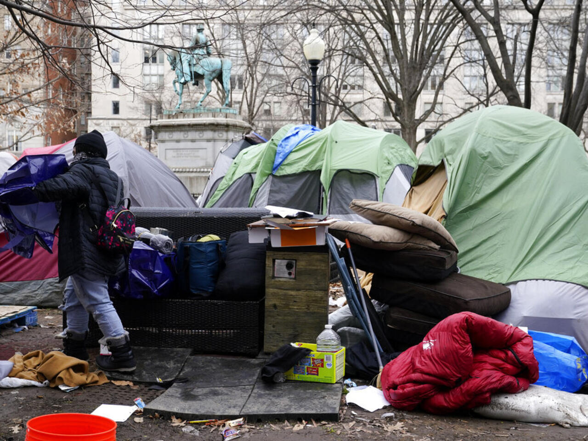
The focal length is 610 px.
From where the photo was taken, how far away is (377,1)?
1798 centimetres

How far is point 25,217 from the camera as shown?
189 inches

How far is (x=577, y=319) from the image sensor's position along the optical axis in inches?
207

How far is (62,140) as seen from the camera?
4528 cm

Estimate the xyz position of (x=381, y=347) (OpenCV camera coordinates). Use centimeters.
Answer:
(76, 110, 529)

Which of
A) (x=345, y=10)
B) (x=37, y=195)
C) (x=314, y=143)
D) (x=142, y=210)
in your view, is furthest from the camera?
(x=345, y=10)

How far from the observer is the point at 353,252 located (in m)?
5.56

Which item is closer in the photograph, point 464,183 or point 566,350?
point 566,350

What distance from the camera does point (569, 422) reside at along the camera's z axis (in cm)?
418

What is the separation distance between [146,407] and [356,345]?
1907 mm

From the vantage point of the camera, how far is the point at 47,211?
498 centimetres

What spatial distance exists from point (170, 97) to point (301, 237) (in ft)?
123

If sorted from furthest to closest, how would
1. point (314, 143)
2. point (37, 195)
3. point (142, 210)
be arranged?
1. point (314, 143)
2. point (142, 210)
3. point (37, 195)

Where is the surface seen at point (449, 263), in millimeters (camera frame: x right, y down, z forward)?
(1367, 383, 5367)

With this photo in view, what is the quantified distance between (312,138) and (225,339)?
6216 mm

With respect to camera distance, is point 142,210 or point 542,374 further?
point 142,210

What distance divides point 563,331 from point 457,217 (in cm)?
185

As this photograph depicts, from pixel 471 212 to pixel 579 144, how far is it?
1.42m

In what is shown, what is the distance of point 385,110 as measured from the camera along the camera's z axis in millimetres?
46562

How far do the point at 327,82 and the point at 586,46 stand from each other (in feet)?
68.1

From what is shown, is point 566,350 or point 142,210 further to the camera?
point 142,210

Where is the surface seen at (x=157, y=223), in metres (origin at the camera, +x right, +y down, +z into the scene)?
(-1.42, 0.03, 6.36)

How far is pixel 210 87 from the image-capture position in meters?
19.6
